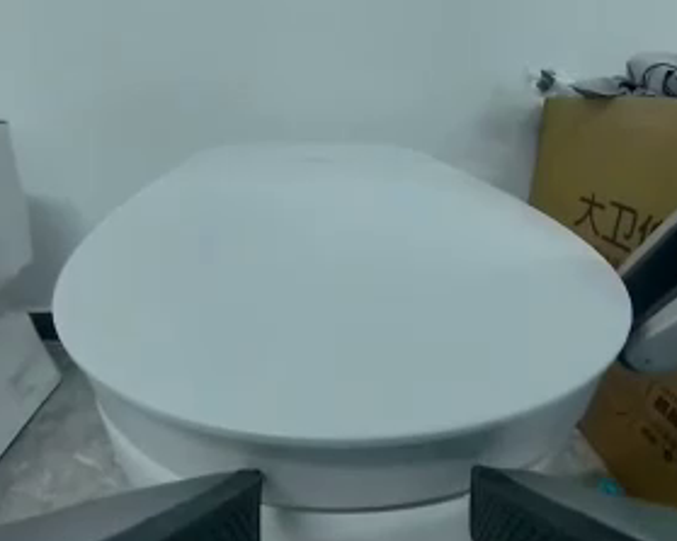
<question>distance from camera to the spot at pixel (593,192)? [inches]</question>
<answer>about 24.5 in</answer>
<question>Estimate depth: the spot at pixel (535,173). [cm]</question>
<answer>about 83.6 cm</answer>
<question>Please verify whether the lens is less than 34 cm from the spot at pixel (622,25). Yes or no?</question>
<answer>no</answer>
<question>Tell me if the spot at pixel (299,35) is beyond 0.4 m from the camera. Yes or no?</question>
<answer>yes</answer>
